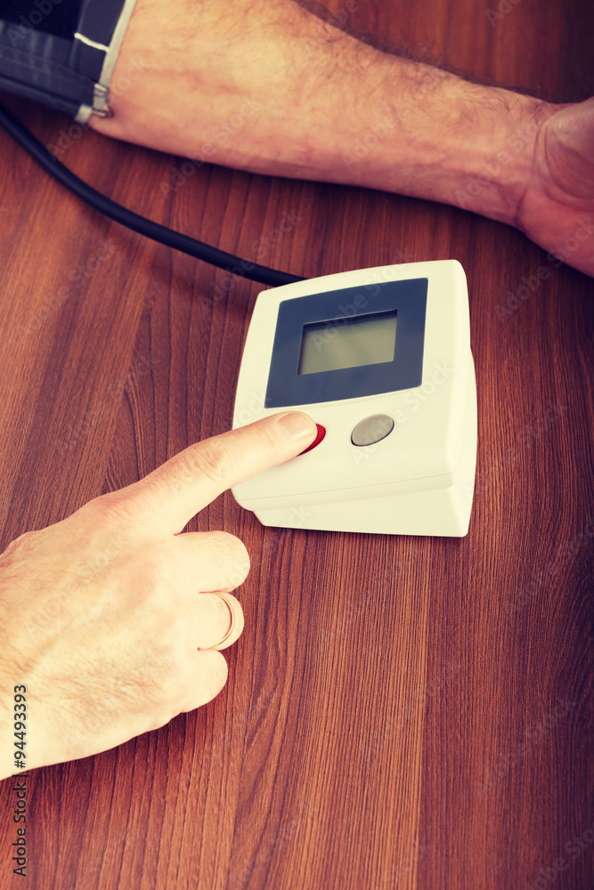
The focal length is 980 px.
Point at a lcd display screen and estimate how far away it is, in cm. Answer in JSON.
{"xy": [347, 343], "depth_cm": 47.9}
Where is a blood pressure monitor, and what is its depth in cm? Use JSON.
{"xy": [365, 401], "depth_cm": 45.5}
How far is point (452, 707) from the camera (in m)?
0.428
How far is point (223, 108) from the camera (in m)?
0.588
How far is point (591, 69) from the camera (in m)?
0.618
